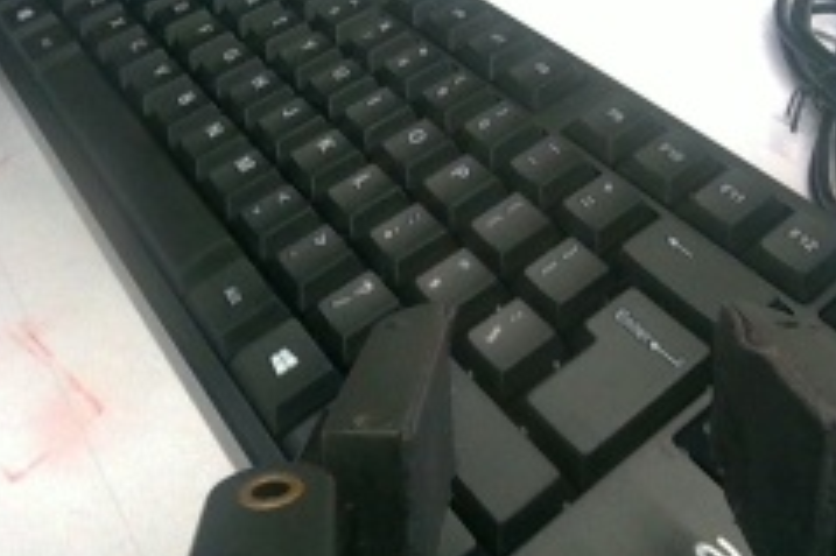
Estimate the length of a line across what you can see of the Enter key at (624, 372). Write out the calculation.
True span ≈ 3.5 cm
Endpoints: (544, 446), (676, 326)
Span in pixels = √((676 - 544)² + (446 - 326)²) = 178 px
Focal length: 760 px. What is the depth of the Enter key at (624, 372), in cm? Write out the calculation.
Distance from the camera = focal length · true span / span in pixels = 760 · 3.5 / 178 = 14.9 cm
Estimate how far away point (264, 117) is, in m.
0.202
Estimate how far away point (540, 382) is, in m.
0.151
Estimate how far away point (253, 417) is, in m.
0.153
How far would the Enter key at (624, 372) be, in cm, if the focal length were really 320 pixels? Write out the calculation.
Distance from the camera = focal length · true span / span in pixels = 320 · 3.5 / 178 = 6.3 cm
